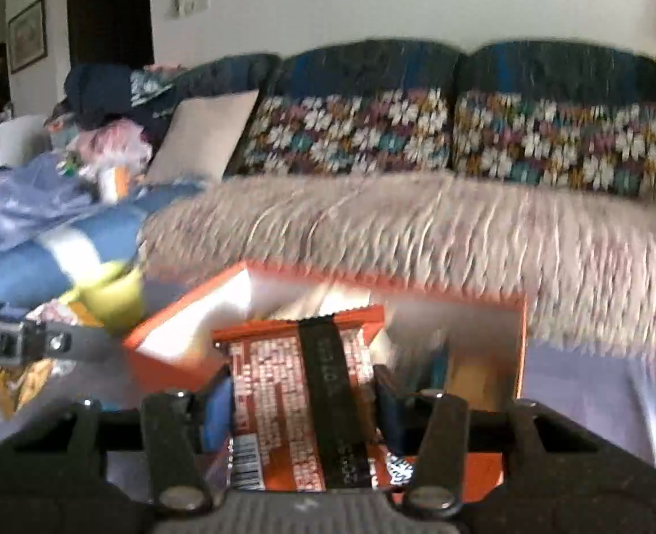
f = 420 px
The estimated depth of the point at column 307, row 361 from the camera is 5.2 in.
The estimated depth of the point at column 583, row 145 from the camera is 41.7 in.
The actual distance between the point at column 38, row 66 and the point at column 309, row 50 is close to 99.8 in.
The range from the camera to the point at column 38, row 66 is 102.7 in.
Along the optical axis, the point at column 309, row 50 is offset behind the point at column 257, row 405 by 63.1 in.
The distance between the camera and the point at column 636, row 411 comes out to 12.2 in.
